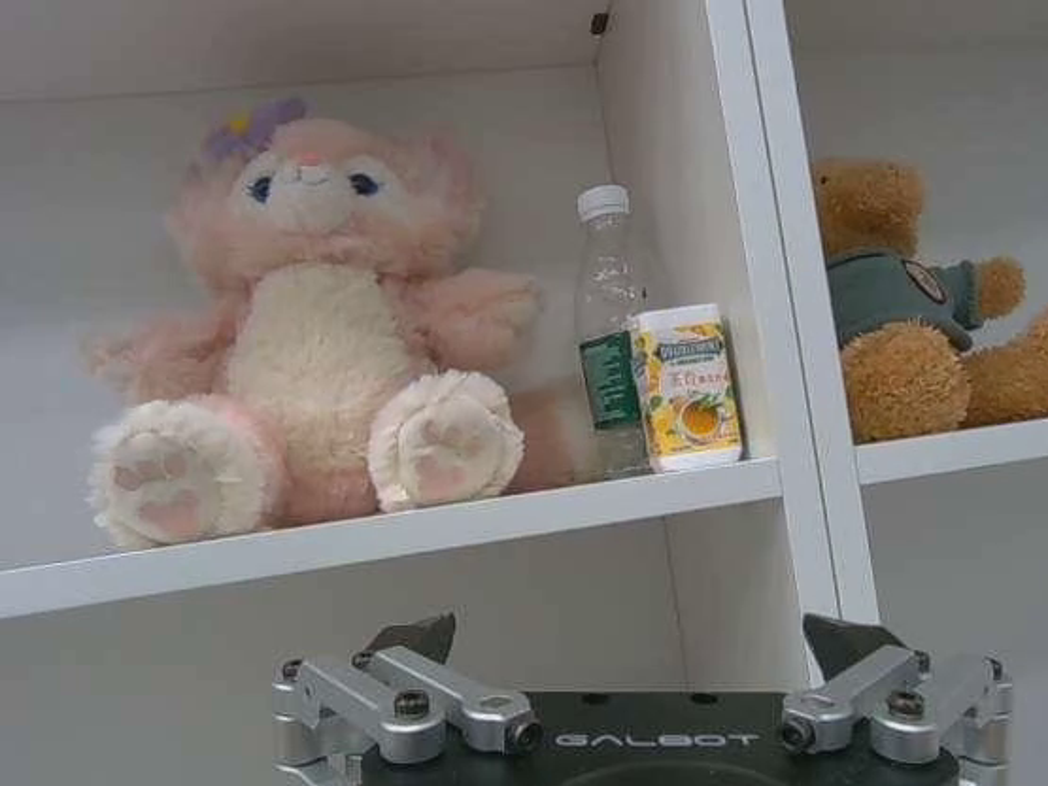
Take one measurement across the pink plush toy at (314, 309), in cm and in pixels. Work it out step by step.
Real size ≈ 22.1 cm
Opposite edges: (130, 337), (528, 278)
Size in pixels = √((528 − 130)² + (337 − 278)²) = 402 px
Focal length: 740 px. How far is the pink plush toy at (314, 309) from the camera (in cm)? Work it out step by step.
Distance = focal length × real size ÷ size in pixels = 740 × 22.1 ÷ 402 = 40.7 cm
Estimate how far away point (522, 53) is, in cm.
54.8
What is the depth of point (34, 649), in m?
0.496
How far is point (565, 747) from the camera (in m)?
0.118
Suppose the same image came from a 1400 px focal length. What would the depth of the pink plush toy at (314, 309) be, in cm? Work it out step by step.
Distance = focal length × real size ÷ size in pixels = 1400 × 22.1 ÷ 402 = 77.0 cm
